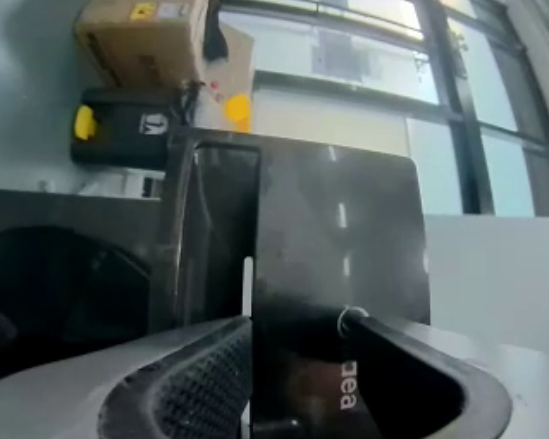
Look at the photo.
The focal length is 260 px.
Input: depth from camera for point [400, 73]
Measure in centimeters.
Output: Estimated at 193.9cm.
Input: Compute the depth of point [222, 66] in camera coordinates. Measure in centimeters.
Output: It's 112.4cm away.
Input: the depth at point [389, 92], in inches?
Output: Depth: 73.6in.
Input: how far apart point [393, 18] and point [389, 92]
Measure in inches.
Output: 41.5in or so.
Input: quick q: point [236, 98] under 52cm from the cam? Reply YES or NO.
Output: NO
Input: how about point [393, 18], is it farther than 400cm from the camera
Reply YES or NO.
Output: NO
